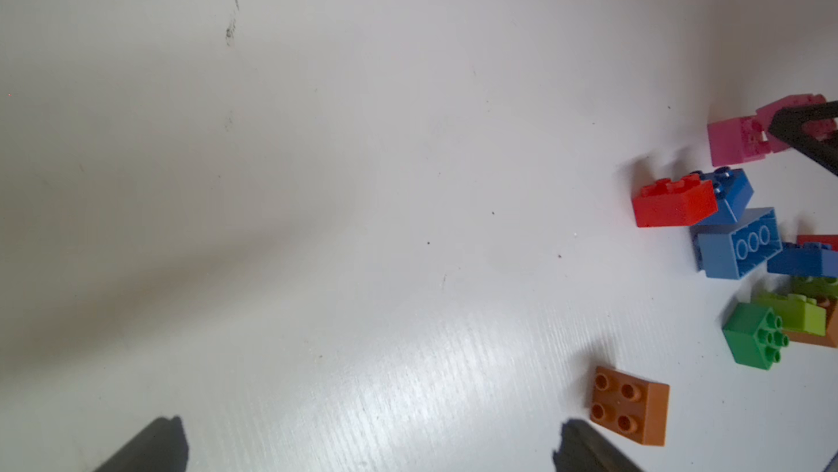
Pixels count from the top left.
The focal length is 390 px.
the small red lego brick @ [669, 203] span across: 0.027 meters.
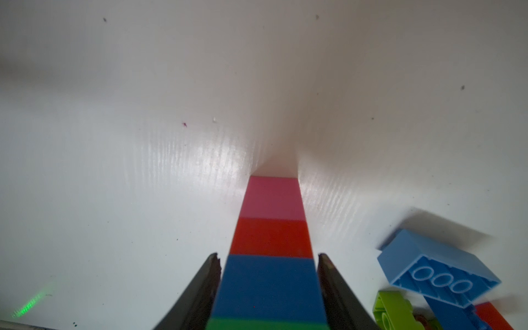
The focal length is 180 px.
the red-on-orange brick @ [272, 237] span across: 0.016 meters.
